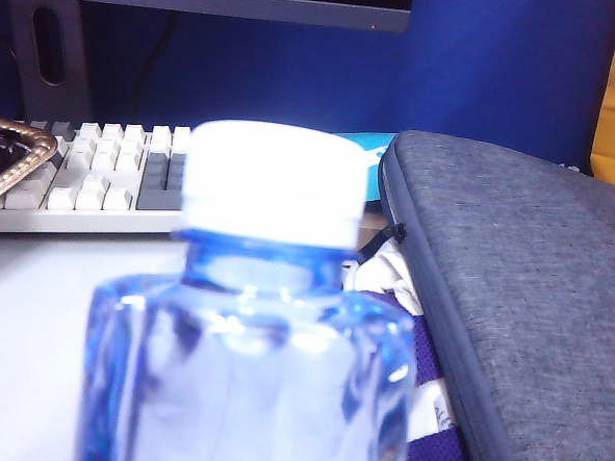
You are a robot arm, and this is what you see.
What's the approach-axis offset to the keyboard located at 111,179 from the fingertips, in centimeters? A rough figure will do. 30 centimeters
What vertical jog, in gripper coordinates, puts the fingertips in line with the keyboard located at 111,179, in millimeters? down 90 millimeters
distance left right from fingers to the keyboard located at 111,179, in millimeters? left 145 millimeters
